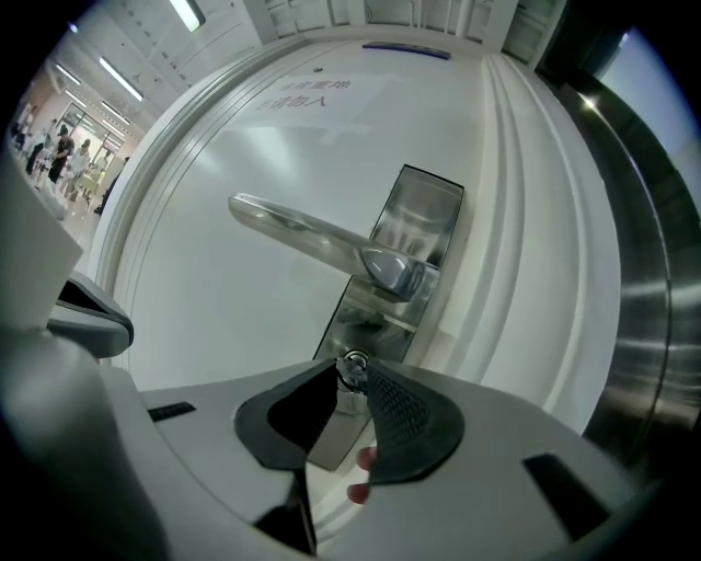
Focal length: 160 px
**How far apart, point to point, are the spot at (249, 316) and the spot at (261, 307) (mm)? No need to be exact.**
18 mm.

**Going by depth from the camera, is the handle the nearer one relative to the spot at (334, 142)? Yes or no? (Use none if it's out of view.)**
Yes.

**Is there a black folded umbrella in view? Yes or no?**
No.

**Please report the distance between the lens and the spot at (489, 167). Measure in mm. No need to be exact.**
127 mm.

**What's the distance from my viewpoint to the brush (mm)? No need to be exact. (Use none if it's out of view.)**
none

**Give the pixel coordinates of the lock. (Use none if it's out of view.)**
(364, 324)

